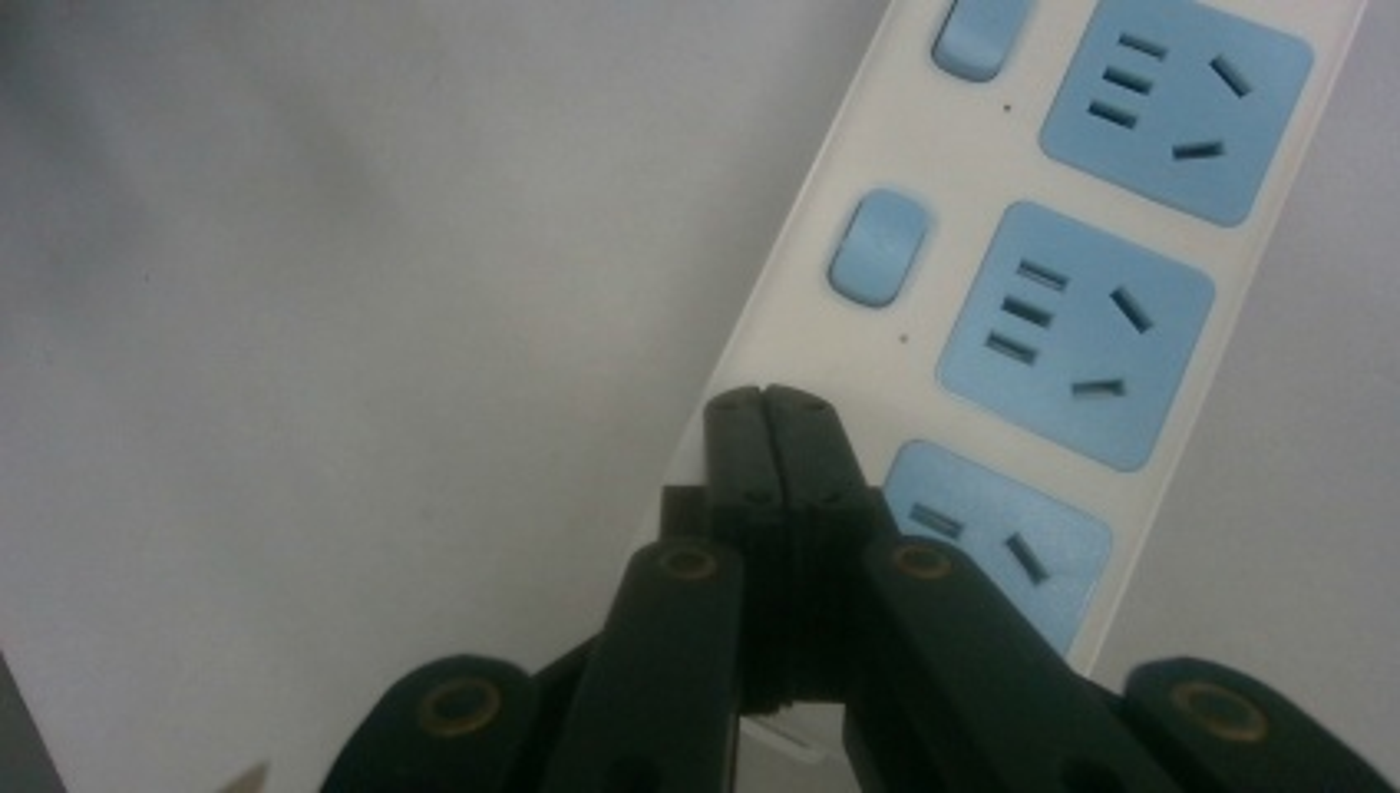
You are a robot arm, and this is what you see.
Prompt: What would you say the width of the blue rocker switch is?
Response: 11 mm

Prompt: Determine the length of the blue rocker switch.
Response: 18 mm

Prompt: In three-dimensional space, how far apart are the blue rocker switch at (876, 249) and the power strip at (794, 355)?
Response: 21 mm

